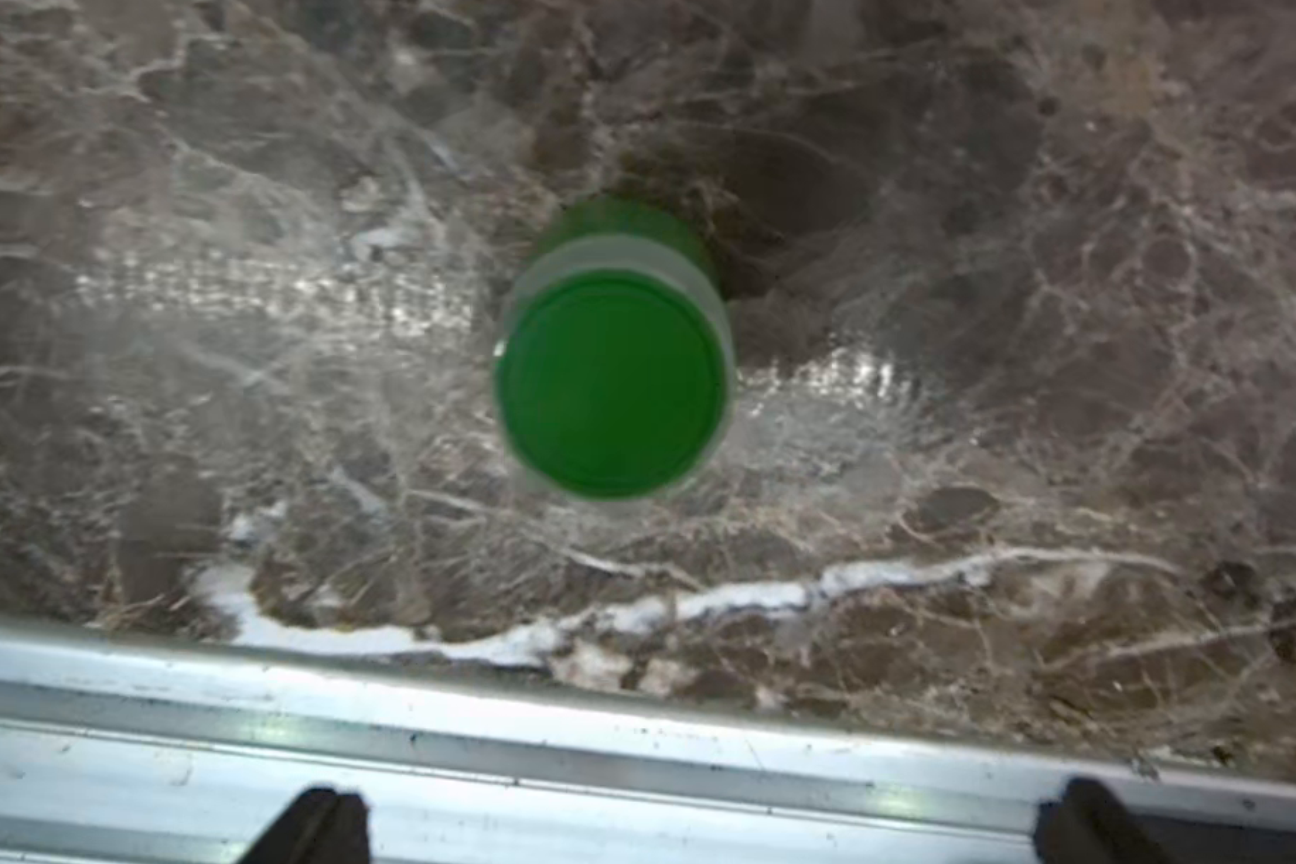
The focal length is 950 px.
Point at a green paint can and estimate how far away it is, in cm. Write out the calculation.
Pixel: (616, 337)
Edge pixels: (497, 349), (730, 349)
Span in the image = 730 - 497 = 233 px
Physical span: about 3.0 cm
Depth = focal length * physical span / span in the image = 950 * 3.0 / 233 = 12.2 cm
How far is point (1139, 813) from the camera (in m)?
0.192
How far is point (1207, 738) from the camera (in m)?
0.188
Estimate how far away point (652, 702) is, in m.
0.181
